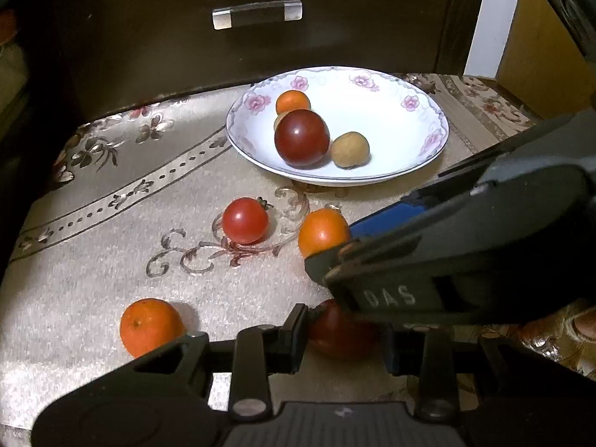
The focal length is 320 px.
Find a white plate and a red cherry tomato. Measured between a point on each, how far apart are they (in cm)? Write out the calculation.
White plate: at (403, 125), depth ≈ 27.0 cm
Red cherry tomato: at (245, 218), depth ≈ 18.3 cm
Gap across the image ≈ 14.3 cm
Depth gap = 27.0 - 18.3 = 8.7 cm
Straight-line distance = √(gap across the image² + depth gap²) = √(14.3² + 8.7²) = 16.7 cm
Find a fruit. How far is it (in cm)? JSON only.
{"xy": [150, 323], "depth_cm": 12.9}
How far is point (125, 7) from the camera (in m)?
0.197
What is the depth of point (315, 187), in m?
0.232
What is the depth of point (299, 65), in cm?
31.9
